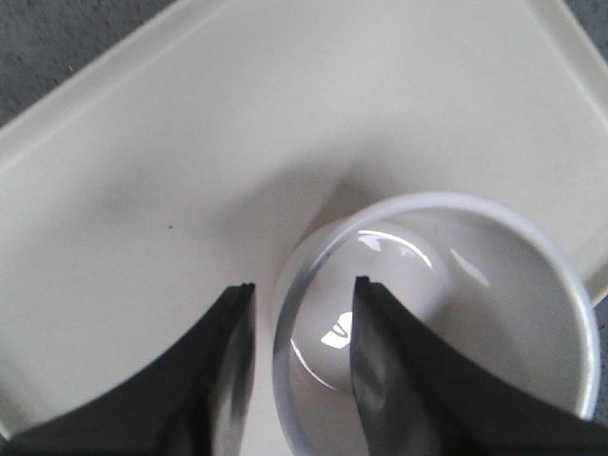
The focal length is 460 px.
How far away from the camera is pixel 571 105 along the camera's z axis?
23.2 cm

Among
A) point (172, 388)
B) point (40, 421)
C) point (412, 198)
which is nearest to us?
point (172, 388)

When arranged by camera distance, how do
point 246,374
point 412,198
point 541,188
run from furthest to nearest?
1. point 541,188
2. point 412,198
3. point 246,374

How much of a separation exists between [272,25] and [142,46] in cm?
5.8

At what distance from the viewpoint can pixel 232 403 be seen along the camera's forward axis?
9.1cm

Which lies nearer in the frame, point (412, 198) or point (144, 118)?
point (412, 198)

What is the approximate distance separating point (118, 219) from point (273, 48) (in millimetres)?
103

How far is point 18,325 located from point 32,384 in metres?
0.025

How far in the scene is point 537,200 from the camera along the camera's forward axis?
0.749ft

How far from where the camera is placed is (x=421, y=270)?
0.708ft

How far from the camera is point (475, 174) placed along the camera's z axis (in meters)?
0.225

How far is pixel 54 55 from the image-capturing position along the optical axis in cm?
20.5

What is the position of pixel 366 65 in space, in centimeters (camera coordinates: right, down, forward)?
(2.9, -6.7, 22.0)

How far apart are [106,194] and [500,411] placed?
0.597 ft

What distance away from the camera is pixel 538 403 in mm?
67

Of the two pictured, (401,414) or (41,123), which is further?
(41,123)

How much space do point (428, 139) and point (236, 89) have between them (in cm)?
9.3

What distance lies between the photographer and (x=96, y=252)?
0.202 metres

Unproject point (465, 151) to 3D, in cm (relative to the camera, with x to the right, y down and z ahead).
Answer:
(7.7, -2.7, 22.4)

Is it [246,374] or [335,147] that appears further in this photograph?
[335,147]

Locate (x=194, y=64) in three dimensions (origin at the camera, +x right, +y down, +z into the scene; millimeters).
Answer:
(-50, -64, 210)

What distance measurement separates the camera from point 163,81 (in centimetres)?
20.8
